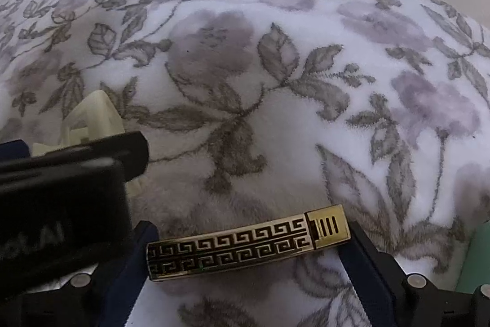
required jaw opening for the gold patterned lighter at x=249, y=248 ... 15 mm
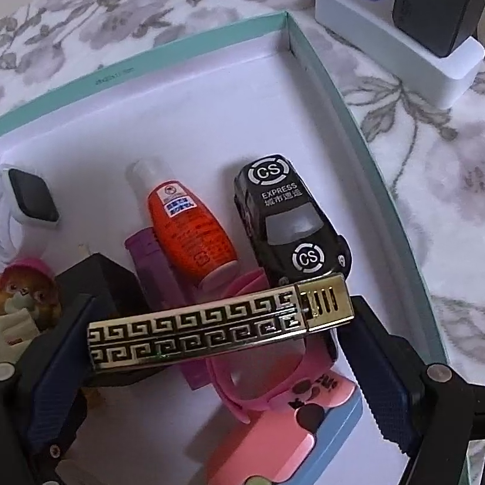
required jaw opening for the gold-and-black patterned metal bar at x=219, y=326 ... 16 mm
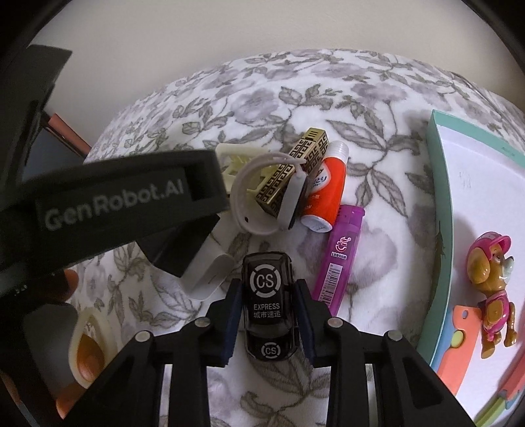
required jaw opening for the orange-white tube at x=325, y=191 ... 20 mm
